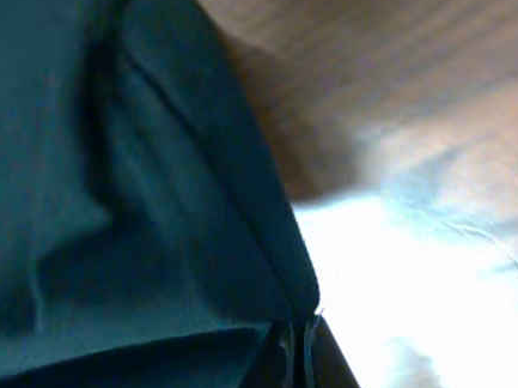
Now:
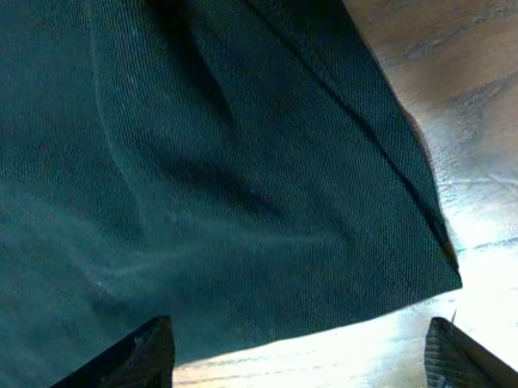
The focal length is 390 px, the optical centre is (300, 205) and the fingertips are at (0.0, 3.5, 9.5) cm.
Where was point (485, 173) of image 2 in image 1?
[444, 222]
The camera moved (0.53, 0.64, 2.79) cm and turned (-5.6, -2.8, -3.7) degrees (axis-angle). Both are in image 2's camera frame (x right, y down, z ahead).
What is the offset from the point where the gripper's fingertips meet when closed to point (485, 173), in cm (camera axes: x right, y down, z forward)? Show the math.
Match in image 1: (444, 222)
Lens distortion: small
Without the rotation = (444, 222) rotated by (5.6, 2.8, 3.7) degrees = (466, 194)
Disparity in y = 194 - 173 = 21 px
Pixels from centre = 194 - 205 = -11 px
Depth = (focal length * move down - pixels from centre * move ahead) / disparity = (390 * 0.64 - (-11) * 2.79) / 21 = (249.6 - (-30.69)) / 21 = 280.29 / 21 = 13.3 cm
Right of the camera = (x - centre x) * depth / focal length = (485 - 300) * 13.3 / 390 = 6.3 cm
Down from the camera = (y - centre y) * depth / focal length = (173 - 205) * 13.3 / 390 = -1.1 cm
Offset = (right, down, depth) - fingertips = (6.3, -1.1, 13.3) - (0.0, 3.5, 9.5) = (6.3, -4.6, 3.8) cm
Between the fingers? no
